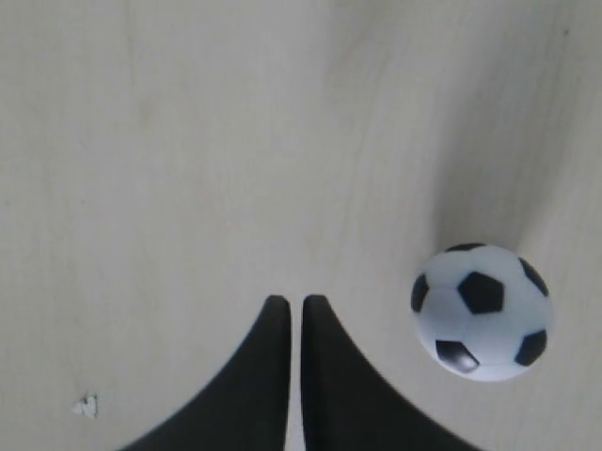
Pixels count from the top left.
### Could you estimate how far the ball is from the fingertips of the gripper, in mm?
46 millimeters

